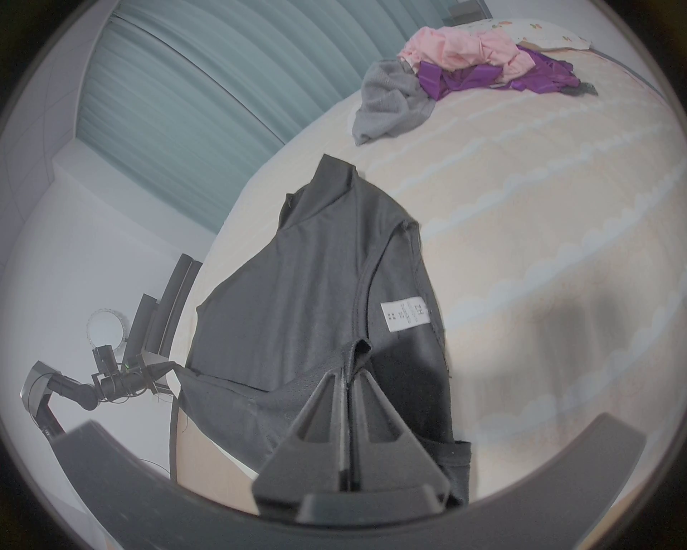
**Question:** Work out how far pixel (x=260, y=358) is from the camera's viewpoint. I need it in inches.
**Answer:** The camera is 8.1 in from pixel (x=260, y=358).

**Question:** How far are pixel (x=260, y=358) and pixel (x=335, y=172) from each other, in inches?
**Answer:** They're about 10.8 in apart.

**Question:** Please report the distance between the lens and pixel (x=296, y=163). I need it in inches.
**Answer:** 21.6 in from the camera.

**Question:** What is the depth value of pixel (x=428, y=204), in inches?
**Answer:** About 6.5 in from the camera.

